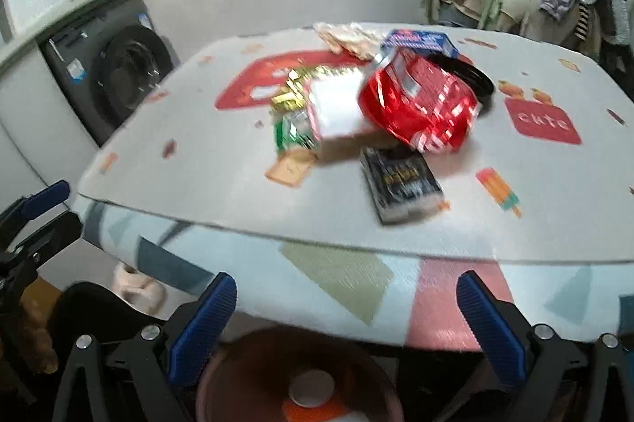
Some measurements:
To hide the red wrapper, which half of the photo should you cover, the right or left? right
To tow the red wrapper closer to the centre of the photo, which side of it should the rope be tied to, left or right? left
